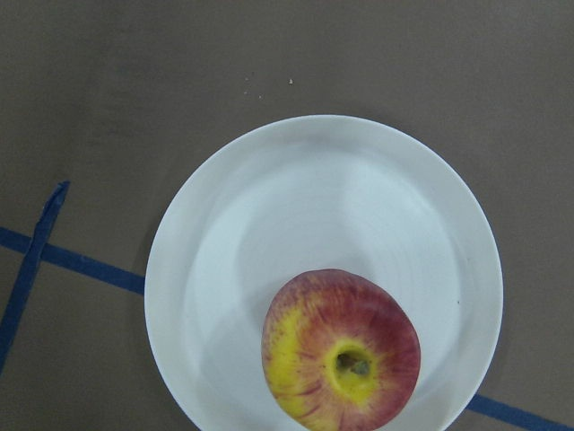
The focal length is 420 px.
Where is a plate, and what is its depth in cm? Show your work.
Position in the image: (314, 192)
Edge pixels: (146, 272), (500, 272)
Size in pixels = 500 - 146 = 354 px
Real size: about 18.8 cm
Distance from the camera = focal length * real size / size in pixels = 420 * 18.8 / 354 = 22.3 cm
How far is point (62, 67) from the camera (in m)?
0.231
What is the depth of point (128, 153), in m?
0.231
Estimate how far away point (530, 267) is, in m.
0.233
